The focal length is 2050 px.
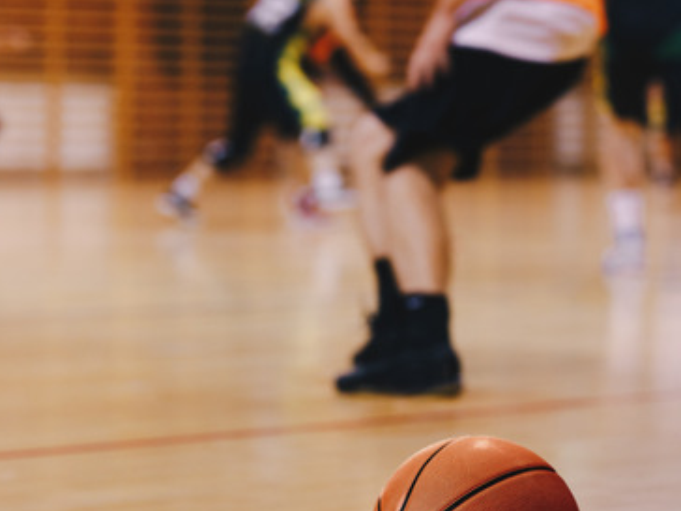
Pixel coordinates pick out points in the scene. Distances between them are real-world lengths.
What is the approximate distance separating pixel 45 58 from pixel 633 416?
16.5 m

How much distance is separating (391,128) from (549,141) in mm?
19632

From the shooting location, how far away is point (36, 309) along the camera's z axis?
27.4ft

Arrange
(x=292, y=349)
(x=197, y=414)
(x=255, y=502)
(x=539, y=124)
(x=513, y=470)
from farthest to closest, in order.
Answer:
(x=539, y=124), (x=292, y=349), (x=197, y=414), (x=255, y=502), (x=513, y=470)

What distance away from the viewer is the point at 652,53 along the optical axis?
9586 mm

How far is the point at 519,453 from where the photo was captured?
3.08 meters

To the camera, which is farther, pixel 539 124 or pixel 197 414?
pixel 539 124

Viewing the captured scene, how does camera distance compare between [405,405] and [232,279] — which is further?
[232,279]

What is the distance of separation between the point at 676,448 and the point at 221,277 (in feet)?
16.9

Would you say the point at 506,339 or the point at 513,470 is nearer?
the point at 513,470

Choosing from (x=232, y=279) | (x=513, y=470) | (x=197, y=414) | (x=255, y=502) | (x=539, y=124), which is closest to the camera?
(x=513, y=470)

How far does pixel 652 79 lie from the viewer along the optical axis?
9805mm

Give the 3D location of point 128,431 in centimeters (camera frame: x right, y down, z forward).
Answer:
(-54, 45, 520)

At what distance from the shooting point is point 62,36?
70.3 ft

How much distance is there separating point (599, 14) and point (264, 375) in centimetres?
151

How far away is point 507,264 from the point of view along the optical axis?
1104 centimetres

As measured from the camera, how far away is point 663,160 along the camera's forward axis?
19.6m

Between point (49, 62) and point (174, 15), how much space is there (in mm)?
1764

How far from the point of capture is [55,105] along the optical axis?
21.4m

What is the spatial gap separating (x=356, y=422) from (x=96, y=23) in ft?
55.3

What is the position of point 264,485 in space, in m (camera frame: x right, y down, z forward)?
(-0.16, 0.50, 4.41)

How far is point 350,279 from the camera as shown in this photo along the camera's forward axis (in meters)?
9.90

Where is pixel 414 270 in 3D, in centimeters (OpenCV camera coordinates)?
(21, 4, 583)
